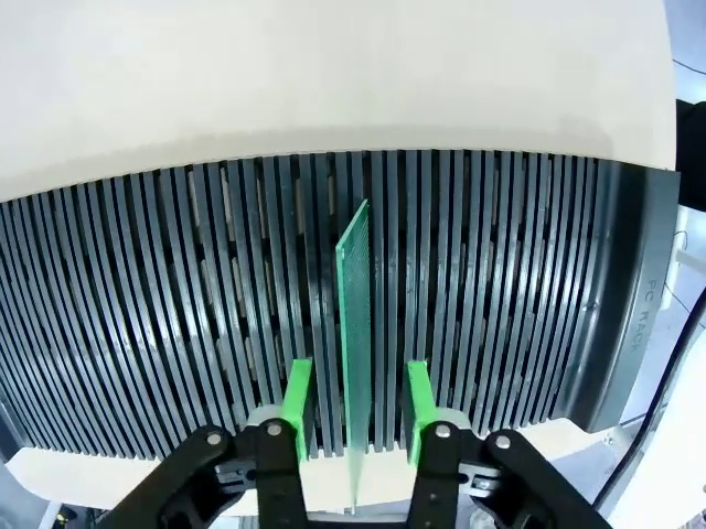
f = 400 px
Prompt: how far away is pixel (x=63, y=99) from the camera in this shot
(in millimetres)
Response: 157 mm.

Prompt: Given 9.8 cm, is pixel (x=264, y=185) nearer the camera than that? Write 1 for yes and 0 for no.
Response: 0

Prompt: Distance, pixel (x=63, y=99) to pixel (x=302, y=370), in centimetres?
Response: 19.0 cm.

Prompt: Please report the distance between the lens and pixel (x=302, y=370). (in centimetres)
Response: 13.8 cm.

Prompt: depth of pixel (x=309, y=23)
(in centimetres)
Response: 16.3 cm.

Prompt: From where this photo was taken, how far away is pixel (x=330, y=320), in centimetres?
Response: 19.5 cm.

